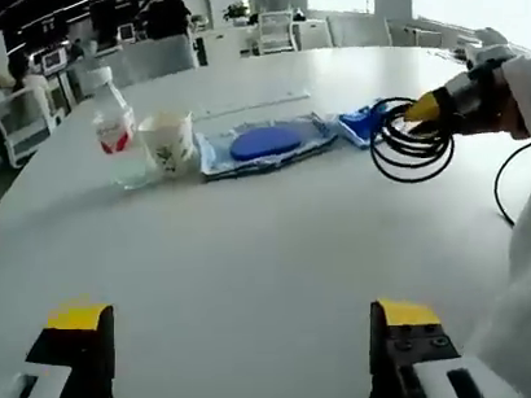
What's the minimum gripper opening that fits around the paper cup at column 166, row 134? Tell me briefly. The breadth of the paper cup at column 166, row 134 is about 6.6 centimeters.
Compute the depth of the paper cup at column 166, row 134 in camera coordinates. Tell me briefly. The paper cup at column 166, row 134 lies at roughly 33.9 centimeters from the camera.
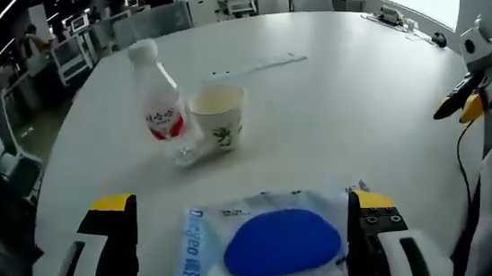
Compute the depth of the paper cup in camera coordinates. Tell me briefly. The paper cup lies at roughly 23.5 centimeters from the camera.
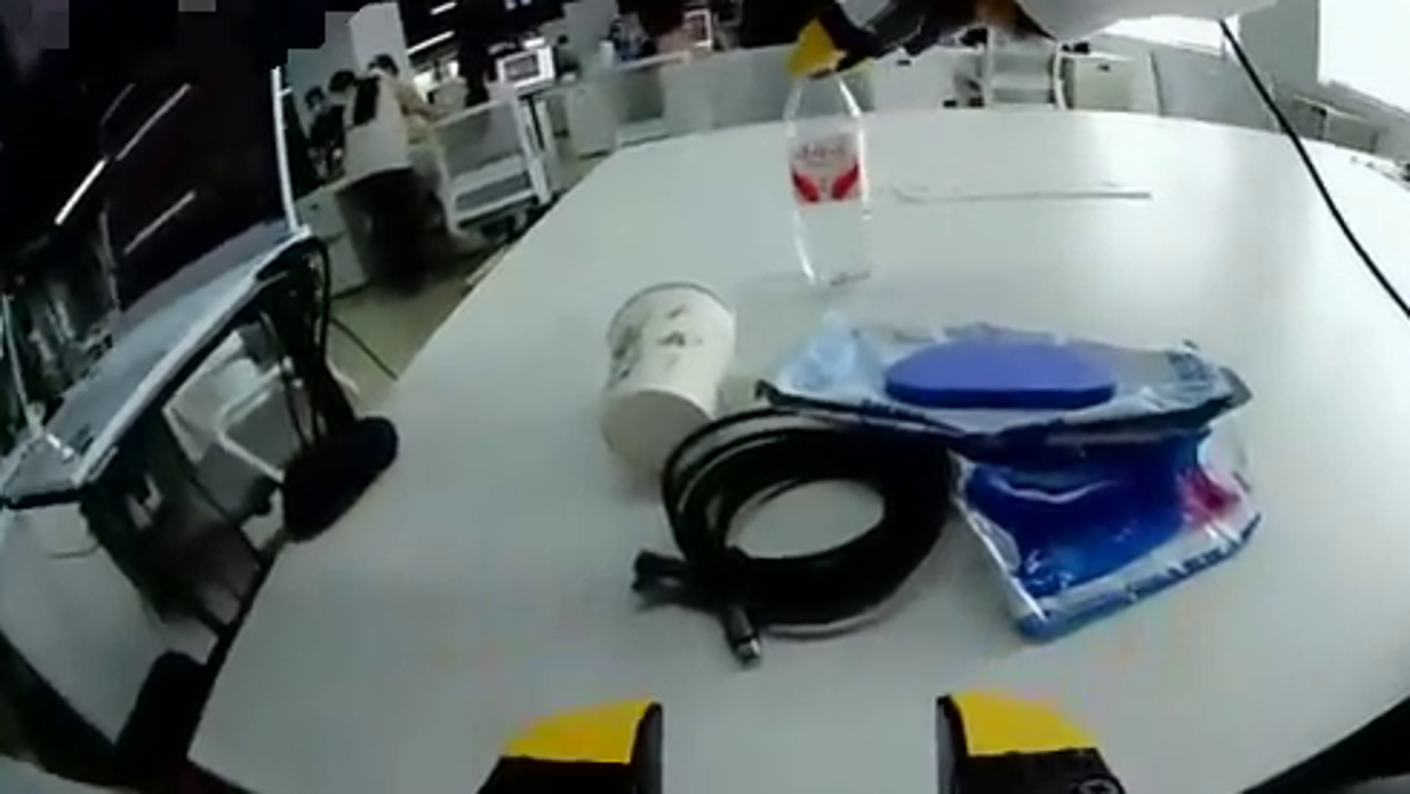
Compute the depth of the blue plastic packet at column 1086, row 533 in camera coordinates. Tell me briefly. The blue plastic packet at column 1086, row 533 lies at roughly 22.0 centimeters from the camera.
